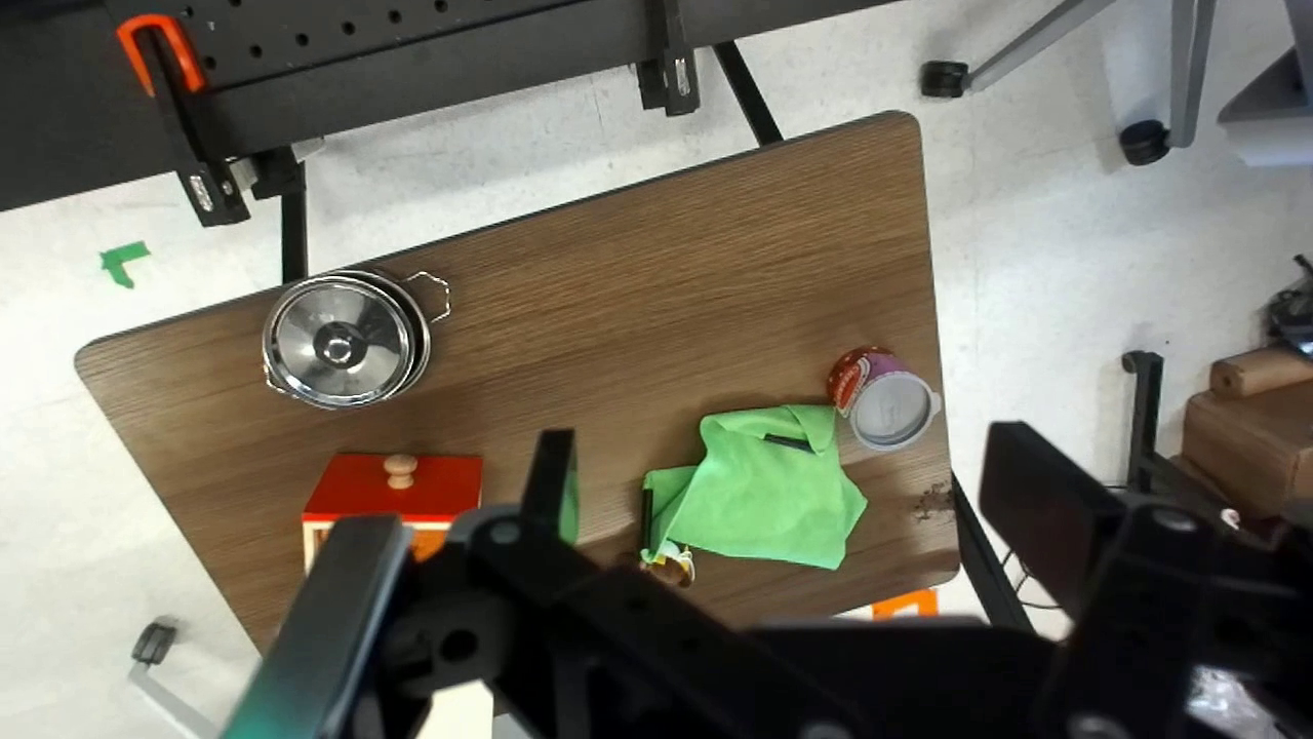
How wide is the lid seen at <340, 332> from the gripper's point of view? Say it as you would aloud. ten centimetres
